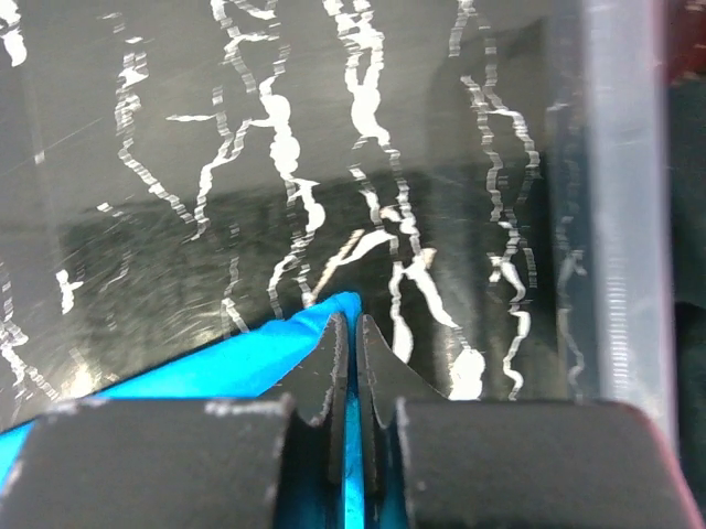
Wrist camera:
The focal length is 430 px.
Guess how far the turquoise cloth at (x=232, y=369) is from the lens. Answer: ~16.1 centimetres.
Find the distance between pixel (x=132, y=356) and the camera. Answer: ~16.9 centimetres.
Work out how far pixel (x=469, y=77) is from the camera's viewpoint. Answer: ~15.9 centimetres.
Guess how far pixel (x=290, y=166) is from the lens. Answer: ~16.3 centimetres.
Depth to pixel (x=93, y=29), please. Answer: ~15.9 centimetres.
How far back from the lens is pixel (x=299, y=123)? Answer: ~16.1 centimetres.
